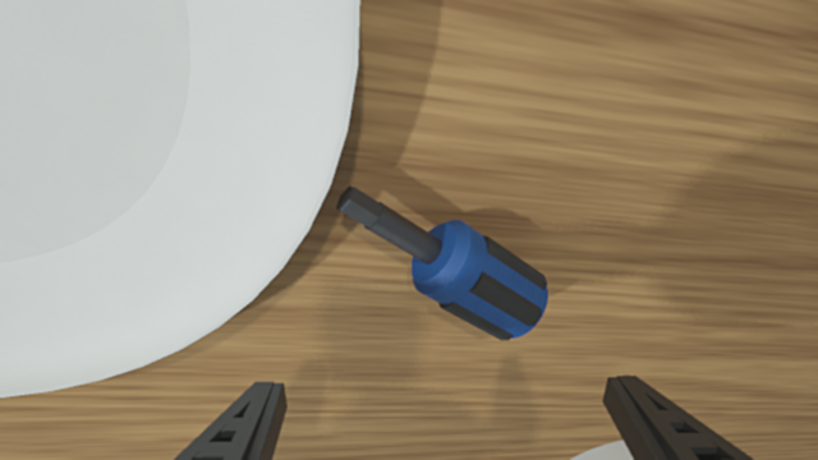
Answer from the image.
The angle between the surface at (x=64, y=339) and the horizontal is 27 degrees.
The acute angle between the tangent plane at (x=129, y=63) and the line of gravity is 90 degrees.
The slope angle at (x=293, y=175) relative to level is 31 degrees.
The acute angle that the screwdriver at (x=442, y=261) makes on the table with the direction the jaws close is 41 degrees.
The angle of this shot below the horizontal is 53 degrees.
